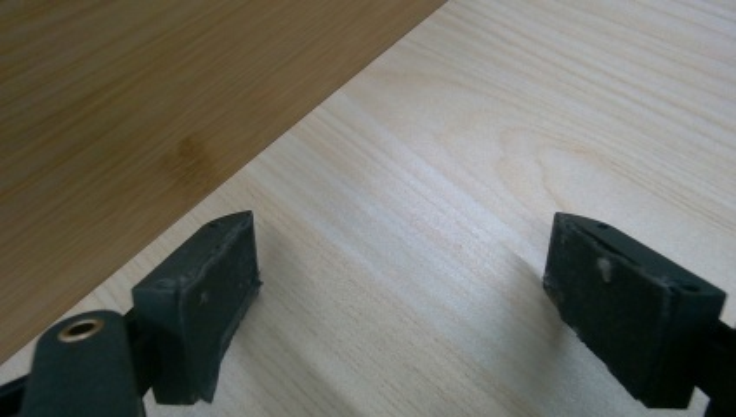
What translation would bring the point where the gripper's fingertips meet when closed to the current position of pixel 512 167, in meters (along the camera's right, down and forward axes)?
(0.038, -0.020, 0.010)

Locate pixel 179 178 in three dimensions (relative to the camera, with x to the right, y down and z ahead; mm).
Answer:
(-52, -8, 104)

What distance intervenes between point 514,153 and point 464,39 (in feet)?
0.19

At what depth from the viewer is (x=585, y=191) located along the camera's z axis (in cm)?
11.7

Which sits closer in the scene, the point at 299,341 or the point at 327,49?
the point at 299,341

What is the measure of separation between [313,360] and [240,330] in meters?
0.02

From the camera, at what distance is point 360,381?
0.09 m

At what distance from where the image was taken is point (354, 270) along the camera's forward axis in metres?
0.11

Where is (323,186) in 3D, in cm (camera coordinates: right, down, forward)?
(-1.4, -0.7, 11.9)

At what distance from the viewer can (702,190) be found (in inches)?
4.57

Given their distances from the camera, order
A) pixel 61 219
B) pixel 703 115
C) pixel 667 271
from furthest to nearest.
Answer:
pixel 703 115, pixel 61 219, pixel 667 271

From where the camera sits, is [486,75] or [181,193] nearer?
[181,193]

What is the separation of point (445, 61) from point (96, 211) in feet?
0.41

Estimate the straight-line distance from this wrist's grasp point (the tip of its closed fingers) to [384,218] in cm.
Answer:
0.5

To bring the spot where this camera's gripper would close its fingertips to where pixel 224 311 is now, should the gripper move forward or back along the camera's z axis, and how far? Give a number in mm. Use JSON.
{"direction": "back", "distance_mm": 39}

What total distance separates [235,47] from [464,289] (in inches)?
3.41

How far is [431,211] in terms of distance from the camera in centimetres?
11.4

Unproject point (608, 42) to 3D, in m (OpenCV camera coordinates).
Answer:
(0.098, -0.067, 0.152)

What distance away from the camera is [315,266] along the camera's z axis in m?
0.11

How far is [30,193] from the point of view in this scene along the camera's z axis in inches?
2.98

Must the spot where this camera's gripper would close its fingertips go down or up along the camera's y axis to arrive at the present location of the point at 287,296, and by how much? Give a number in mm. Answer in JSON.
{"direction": "down", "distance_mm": 17}

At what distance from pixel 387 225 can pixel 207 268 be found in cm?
5.7

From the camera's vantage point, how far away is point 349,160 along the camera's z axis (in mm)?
124

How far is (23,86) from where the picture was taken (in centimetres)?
6.5

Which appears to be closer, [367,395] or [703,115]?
[367,395]

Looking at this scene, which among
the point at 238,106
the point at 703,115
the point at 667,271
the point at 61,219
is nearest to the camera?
the point at 667,271

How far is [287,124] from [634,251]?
103 millimetres
